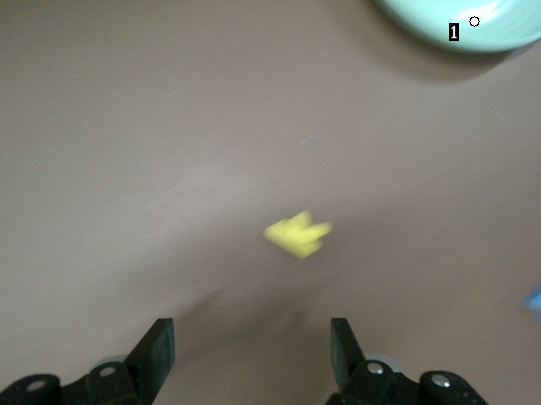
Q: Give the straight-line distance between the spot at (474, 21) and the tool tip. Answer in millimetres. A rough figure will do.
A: 282
